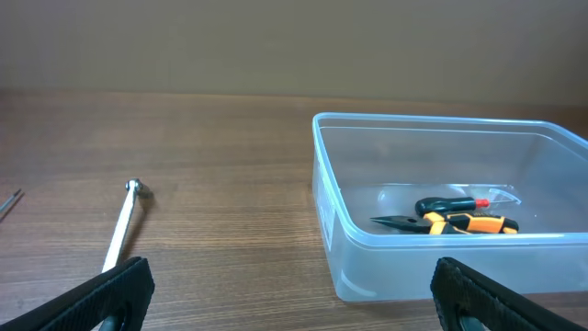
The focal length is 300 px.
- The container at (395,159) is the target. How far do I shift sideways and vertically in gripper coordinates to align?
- Right by 12.6 cm; down by 8.4 cm.
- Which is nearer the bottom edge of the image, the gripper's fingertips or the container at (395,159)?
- The gripper's fingertips.
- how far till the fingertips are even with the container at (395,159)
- ~26.7 cm.
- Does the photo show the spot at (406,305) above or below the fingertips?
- Below.
